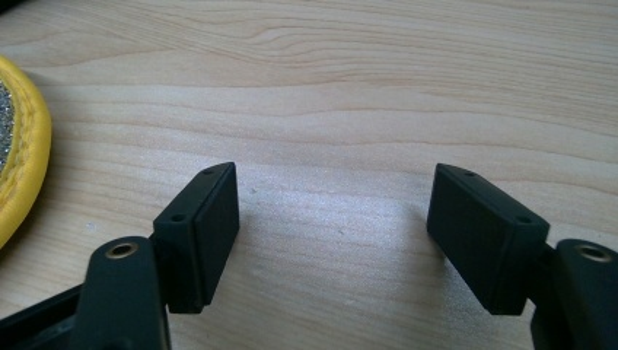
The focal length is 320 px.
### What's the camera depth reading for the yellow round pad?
10.5 cm

